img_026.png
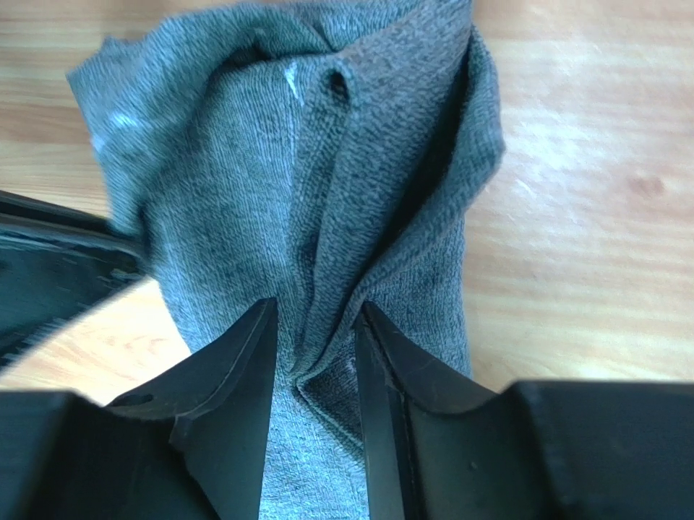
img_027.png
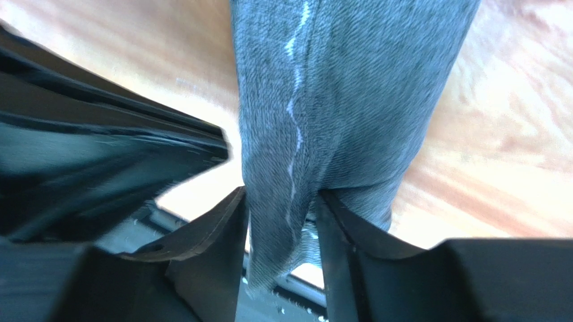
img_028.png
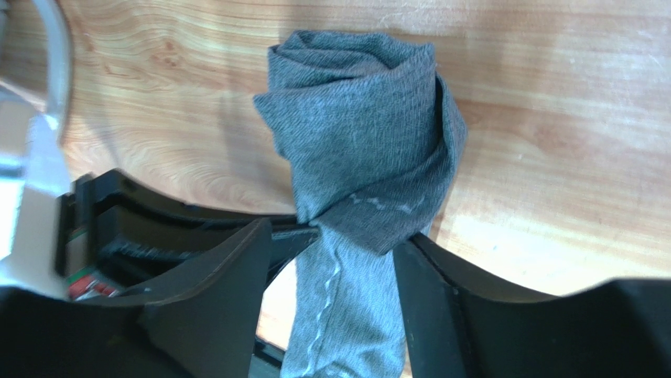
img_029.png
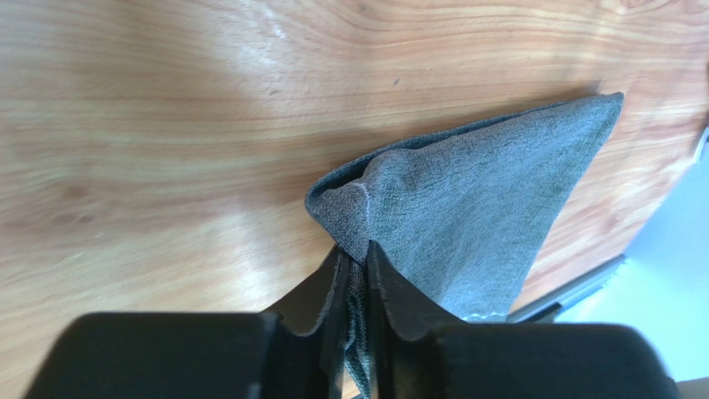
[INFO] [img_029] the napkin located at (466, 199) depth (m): 0.216
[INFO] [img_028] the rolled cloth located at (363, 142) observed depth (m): 0.150
